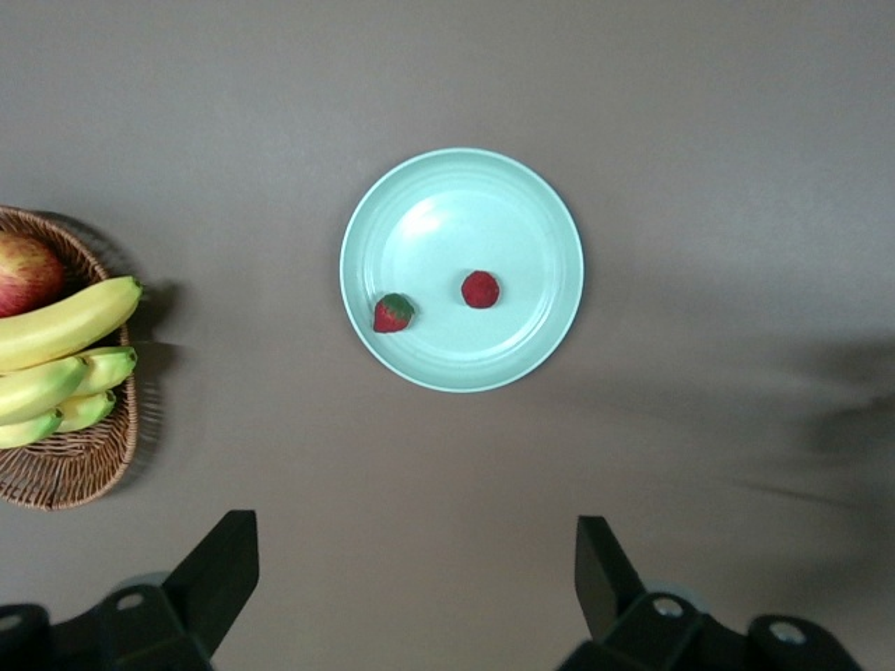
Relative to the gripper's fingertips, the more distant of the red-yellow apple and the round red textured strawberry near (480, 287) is the red-yellow apple.
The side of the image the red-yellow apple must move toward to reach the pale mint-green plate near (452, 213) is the right.
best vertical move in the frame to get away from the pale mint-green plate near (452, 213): down
